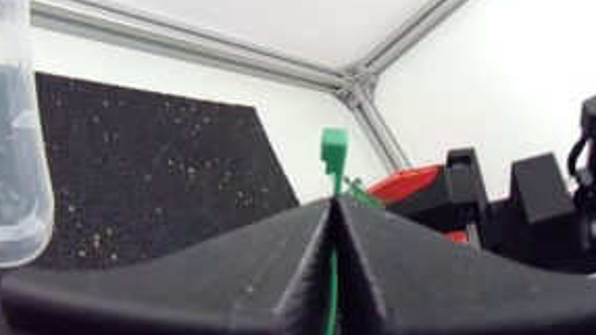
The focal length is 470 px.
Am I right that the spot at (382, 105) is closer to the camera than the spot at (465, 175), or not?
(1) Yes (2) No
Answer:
(2) No
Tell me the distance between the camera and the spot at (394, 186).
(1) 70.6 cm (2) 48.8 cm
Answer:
(1) 70.6 cm
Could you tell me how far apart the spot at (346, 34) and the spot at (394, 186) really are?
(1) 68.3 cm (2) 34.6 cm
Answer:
(2) 34.6 cm
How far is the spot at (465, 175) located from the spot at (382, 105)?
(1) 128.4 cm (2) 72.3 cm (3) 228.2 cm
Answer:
(2) 72.3 cm
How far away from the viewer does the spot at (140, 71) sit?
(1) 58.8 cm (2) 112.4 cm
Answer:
(1) 58.8 cm
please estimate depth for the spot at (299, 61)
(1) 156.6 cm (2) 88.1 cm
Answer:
(2) 88.1 cm
